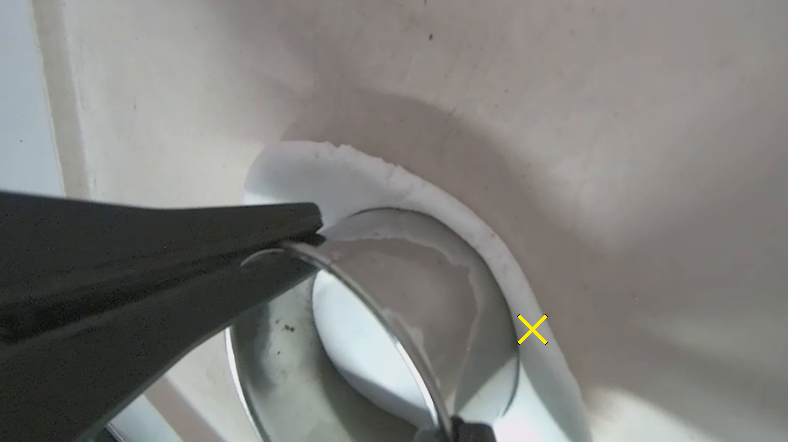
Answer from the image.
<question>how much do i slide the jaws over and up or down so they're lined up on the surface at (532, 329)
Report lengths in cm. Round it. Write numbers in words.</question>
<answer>Two centimetres to the right, then one centimetre up</answer>
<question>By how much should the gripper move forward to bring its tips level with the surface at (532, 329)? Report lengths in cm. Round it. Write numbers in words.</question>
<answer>Two centimetres</answer>
